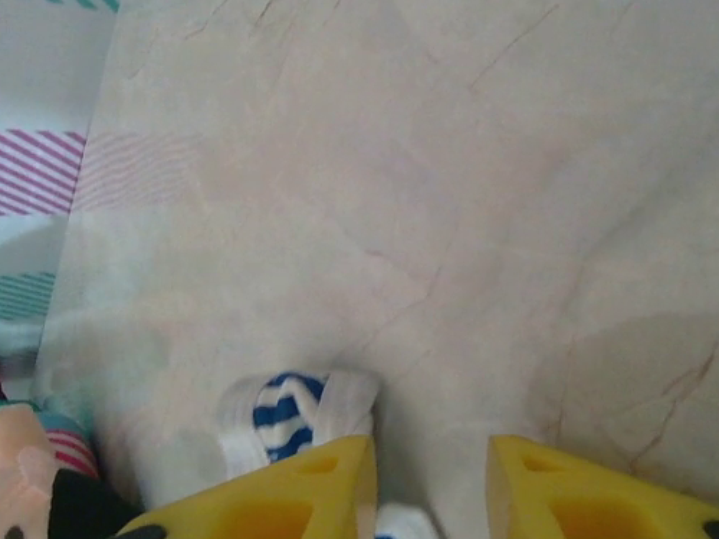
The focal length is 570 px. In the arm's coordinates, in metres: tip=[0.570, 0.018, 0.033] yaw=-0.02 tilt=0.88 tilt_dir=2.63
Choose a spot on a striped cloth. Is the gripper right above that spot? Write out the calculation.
Striped cloth: pixel (71, 444)
Spot straight below the gripper: (488, 439)
Offset right in the picture ≈ -0.330 m
Offset up in the picture ≈ -0.103 m
Picture right, in the arm's axes = (cos(yaw), sin(yaw)) = (cos(-0.02), sin(-0.02)) = (1.000, -0.020)
Picture up, in the arm's axes = (-sin(yaw), cos(yaw)) = (0.020, 1.000)
Move = offset right × picture right + offset up × picture up = -0.330 × (1.000, -0.020) + (-0.103) × (0.020, 1.000) = (-0.332, -0.096) m
Target = tip + move = (0.570, 0.018) + (-0.332, -0.096) = (0.238, -0.078) m
Length of the move = √((-0.332)² + (-0.096)²) = 0.346 m
Lined up (within 0.02 m)? 0.346 ≥ 0.02, so no
